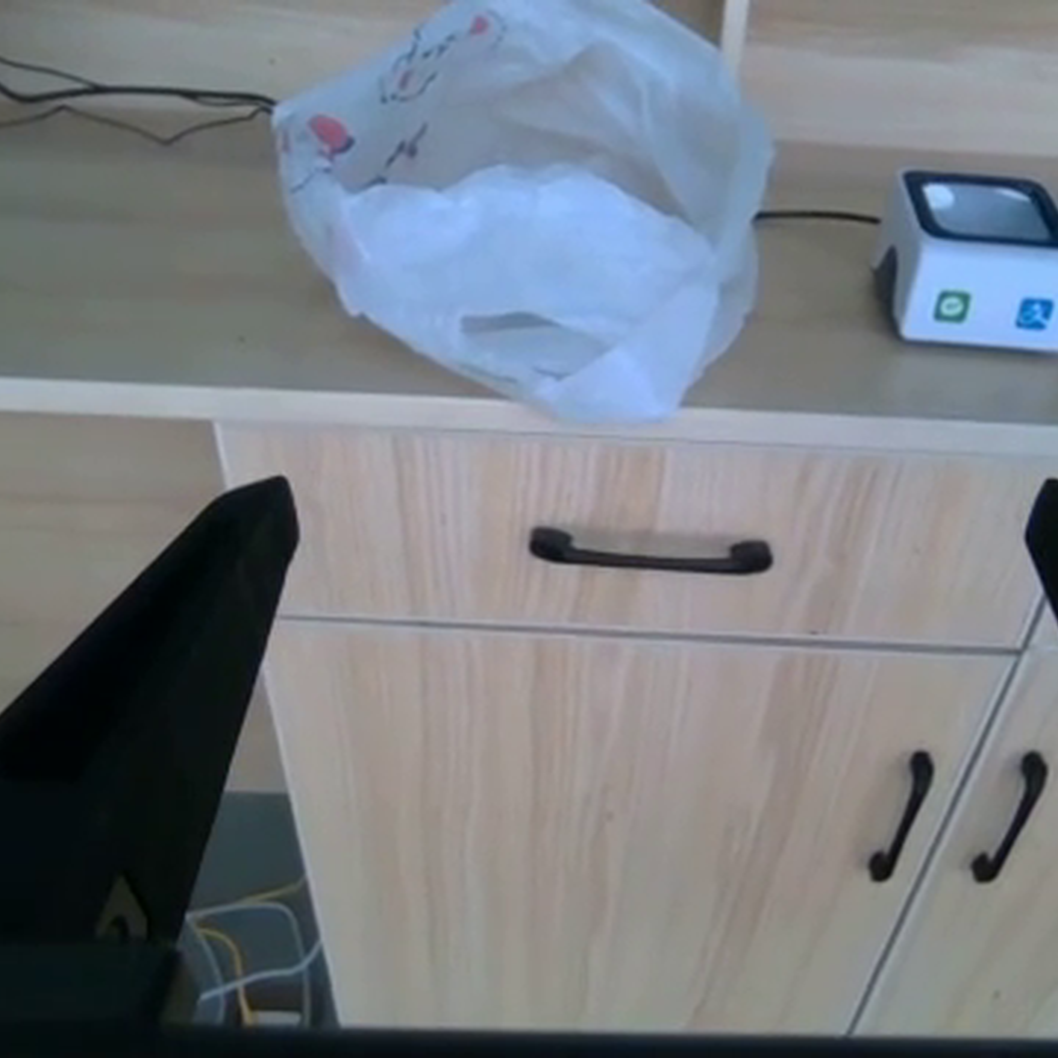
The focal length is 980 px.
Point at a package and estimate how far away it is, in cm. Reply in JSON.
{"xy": [498, 236], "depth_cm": 41.7}
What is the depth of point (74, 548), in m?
1.148
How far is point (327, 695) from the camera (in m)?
0.601
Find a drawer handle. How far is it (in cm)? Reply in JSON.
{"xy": [1033, 768], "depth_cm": 63.1}
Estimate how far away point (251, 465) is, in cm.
49.5
